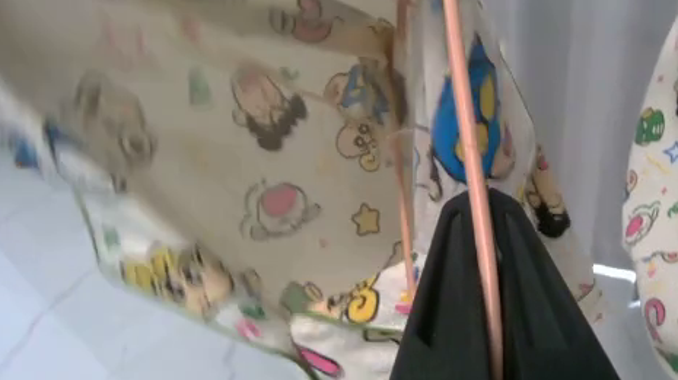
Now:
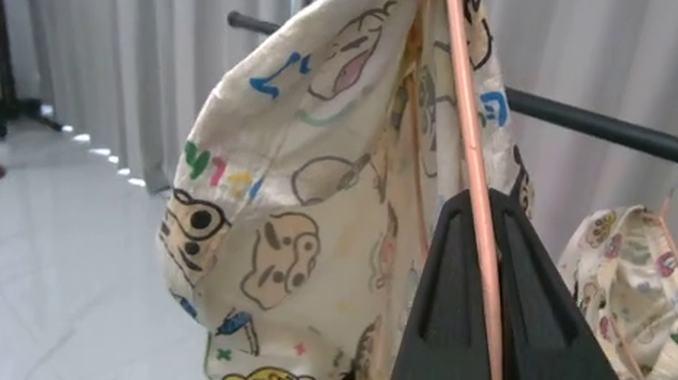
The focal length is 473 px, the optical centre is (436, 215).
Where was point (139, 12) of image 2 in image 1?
out of view
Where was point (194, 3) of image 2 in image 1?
out of view
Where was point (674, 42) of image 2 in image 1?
out of view
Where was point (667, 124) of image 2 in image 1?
out of view
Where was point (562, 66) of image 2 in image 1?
out of view
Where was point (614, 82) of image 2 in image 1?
out of view
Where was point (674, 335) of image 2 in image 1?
out of view
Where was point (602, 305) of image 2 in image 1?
out of view
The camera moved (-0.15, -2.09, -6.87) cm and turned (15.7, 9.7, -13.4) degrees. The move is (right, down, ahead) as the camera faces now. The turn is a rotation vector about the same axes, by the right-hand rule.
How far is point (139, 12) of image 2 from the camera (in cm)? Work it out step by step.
In image 1: out of view, so can't triangulate
Depth: about 215.1 cm
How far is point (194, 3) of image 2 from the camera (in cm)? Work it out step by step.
In image 1: out of view, so can't triangulate
Depth: about 196.0 cm
